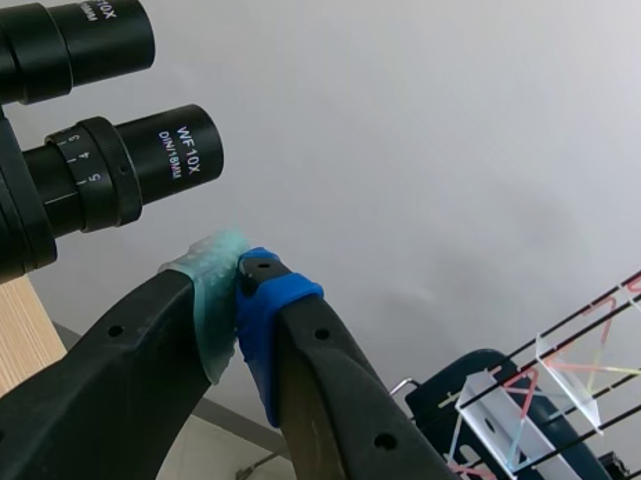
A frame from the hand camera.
(1) Is the camera closer to the plain grey wall located at x=457, y=94 than to the point at x=386, y=228?
Solution: Yep.
(2) For this image, determine the depth of the point at x=230, y=400. A rough figure will do.
Solution: About 171 cm.
(3) Quick one: depth of the eyepiece located at x=134, y=156? A rough figure will do.
Solution: About 17 cm.
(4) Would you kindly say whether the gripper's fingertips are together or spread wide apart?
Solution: They are together.
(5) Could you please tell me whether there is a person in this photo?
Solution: No, there isn't.
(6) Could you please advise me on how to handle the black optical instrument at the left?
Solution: Please move it gently and avoid touching its lenses.
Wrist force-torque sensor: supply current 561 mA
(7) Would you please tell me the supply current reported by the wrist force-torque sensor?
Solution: The reported supply current is 561 mA.
(8) Give me the depth of the point at x=308, y=175. A rough figure will do.
Solution: About 110 cm.
